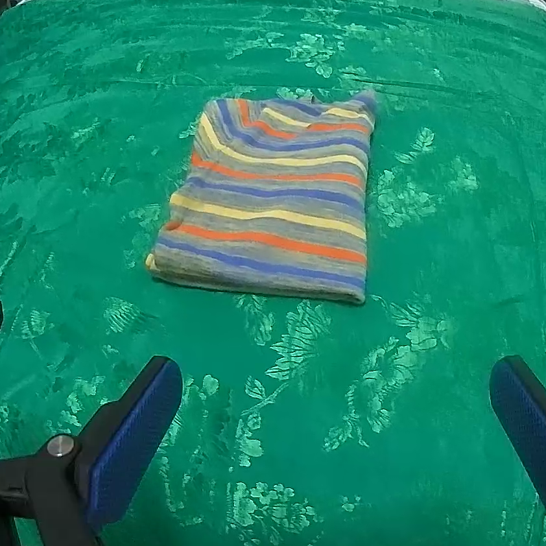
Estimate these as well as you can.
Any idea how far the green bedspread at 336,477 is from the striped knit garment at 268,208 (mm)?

approx. 247 millimetres

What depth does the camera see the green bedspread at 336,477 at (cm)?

approx. 26.0 centimetres

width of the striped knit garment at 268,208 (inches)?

approx. 7.3 inches

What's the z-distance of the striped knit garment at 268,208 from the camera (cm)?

approx. 37.9 centimetres

